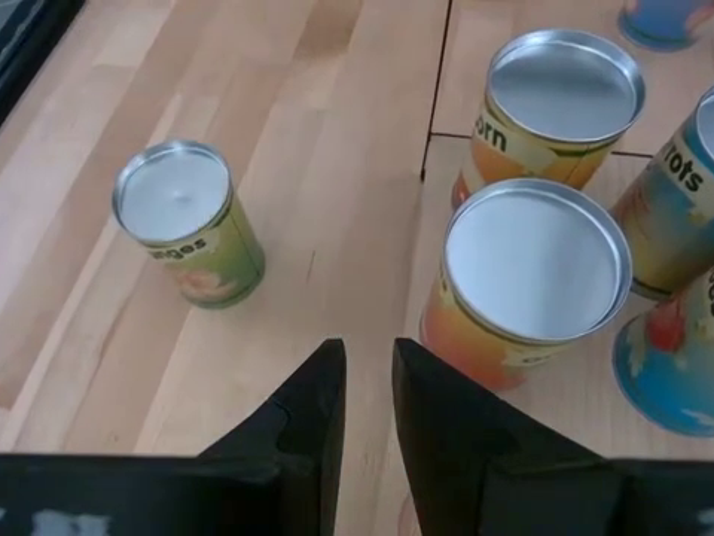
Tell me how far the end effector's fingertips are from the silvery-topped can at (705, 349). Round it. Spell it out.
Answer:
six inches
